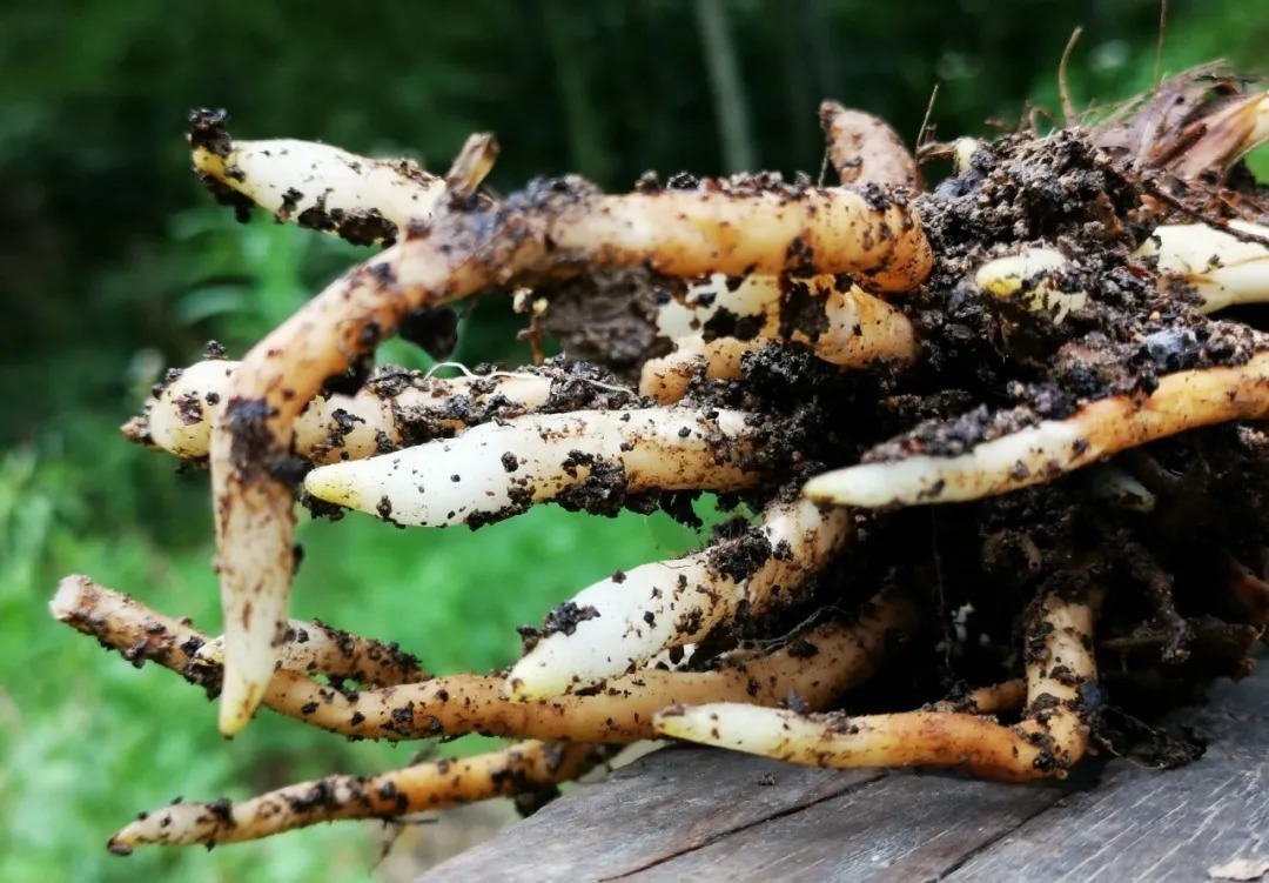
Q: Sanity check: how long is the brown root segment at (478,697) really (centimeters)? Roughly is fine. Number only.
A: 10
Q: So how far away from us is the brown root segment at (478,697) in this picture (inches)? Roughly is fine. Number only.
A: 7
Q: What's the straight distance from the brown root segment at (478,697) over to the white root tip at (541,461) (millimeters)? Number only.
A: 30
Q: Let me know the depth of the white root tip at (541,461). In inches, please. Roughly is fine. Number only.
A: 7
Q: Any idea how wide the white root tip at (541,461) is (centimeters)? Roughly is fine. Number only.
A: 1
